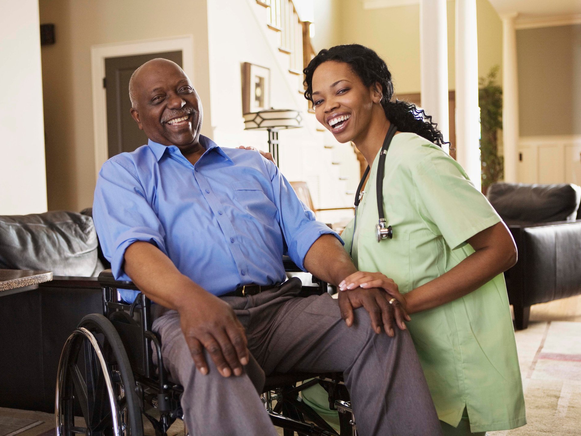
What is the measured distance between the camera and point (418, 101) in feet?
31.9

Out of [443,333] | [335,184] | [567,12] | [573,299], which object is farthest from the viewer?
[567,12]

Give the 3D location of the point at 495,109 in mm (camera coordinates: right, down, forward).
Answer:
(3146, -1662, 9129)

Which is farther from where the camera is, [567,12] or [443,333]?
[567,12]

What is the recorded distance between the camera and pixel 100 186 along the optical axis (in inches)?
60.2

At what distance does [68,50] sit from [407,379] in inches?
210

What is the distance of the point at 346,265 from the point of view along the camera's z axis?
4.87 feet

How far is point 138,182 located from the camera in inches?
60.7

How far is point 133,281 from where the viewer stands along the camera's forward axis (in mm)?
1369

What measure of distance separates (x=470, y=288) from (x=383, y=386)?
1.00ft

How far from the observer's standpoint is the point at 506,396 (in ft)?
4.47

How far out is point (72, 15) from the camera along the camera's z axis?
18.3ft

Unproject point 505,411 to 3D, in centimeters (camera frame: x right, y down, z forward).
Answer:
(49, 44, 135)

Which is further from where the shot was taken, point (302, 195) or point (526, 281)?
point (302, 195)

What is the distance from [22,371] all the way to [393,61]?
8639mm

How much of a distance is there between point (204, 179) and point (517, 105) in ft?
27.9

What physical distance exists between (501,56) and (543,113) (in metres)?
1.11

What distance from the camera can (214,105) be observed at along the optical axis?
5.25 metres

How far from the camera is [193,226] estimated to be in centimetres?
154

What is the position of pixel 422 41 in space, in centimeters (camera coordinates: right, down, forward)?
(100, -134, 452)

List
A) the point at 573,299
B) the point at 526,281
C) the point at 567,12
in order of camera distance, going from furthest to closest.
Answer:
the point at 567,12 > the point at 573,299 > the point at 526,281

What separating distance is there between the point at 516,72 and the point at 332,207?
439 centimetres

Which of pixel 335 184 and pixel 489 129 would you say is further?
pixel 489 129
